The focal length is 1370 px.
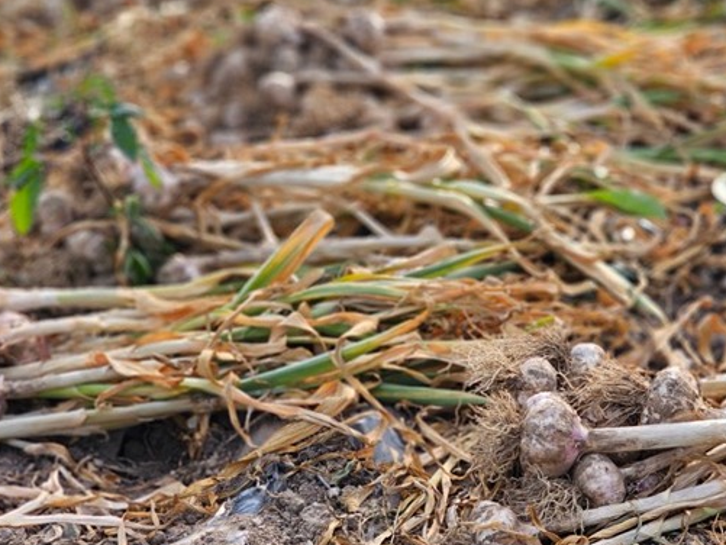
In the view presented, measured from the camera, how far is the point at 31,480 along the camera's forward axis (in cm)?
260

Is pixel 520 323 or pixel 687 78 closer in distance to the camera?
pixel 520 323

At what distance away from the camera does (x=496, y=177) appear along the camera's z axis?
3116 mm

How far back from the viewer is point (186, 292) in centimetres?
288

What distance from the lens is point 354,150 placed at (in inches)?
132

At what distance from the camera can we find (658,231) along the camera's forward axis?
313cm

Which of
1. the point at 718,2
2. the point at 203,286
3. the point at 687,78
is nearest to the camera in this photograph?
the point at 203,286

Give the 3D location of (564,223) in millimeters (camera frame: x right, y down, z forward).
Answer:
(446, -108, 3015)

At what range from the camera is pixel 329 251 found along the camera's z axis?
9.58 ft

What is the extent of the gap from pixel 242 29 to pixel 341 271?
1.16 m

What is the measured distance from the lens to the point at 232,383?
257 cm

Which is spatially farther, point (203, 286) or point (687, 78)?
point (687, 78)

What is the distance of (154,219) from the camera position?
10.2ft

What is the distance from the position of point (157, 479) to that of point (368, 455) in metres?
0.42

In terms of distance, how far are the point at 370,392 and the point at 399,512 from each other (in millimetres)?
294

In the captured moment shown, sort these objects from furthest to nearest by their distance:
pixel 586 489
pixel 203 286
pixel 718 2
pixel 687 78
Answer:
pixel 718 2 > pixel 687 78 > pixel 203 286 > pixel 586 489

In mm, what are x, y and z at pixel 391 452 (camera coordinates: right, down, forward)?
(53, 330, 2508)

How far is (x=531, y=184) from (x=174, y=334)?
3.08 ft

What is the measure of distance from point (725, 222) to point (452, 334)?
2.88ft

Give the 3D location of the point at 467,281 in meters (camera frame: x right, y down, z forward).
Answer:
(0.21, 0.02, 2.74)

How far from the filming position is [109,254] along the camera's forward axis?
307 cm

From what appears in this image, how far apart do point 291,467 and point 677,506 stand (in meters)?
0.70

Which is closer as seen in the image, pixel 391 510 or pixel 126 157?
pixel 391 510
